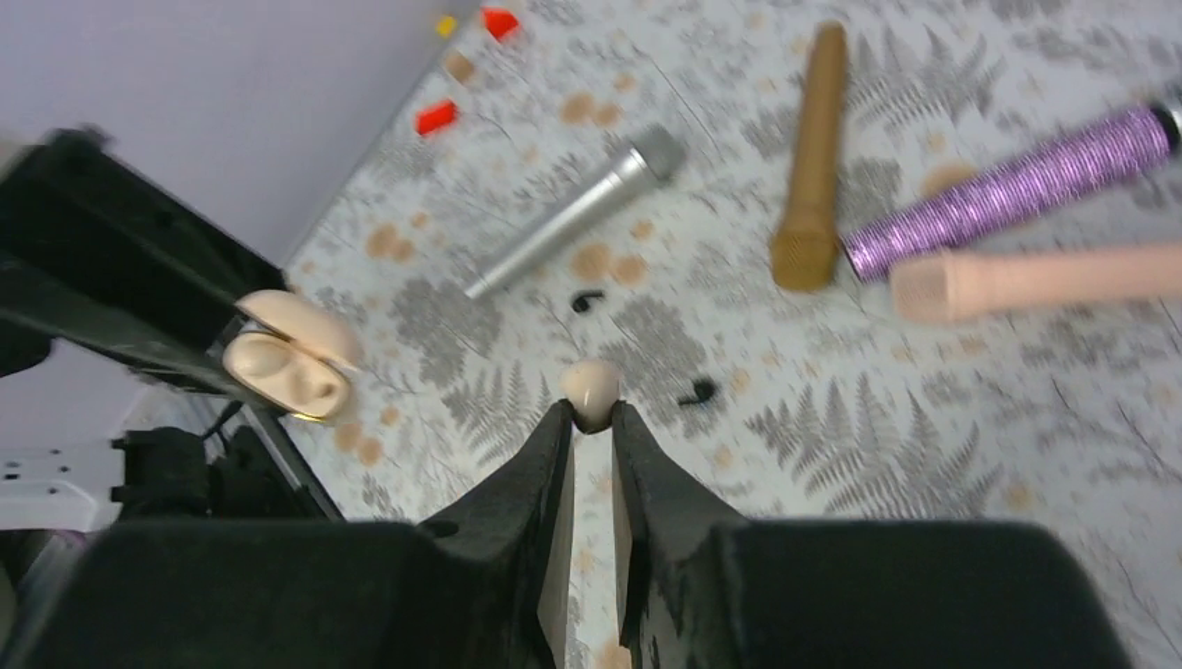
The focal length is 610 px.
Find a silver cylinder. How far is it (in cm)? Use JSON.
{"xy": [641, 166], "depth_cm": 50.8}
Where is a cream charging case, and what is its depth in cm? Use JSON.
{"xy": [280, 358], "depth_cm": 23.5}
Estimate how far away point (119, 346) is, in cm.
23.7
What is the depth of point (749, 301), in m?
0.468
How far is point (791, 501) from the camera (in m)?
0.408
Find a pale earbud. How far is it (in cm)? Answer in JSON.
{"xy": [588, 383], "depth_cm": 14.3}
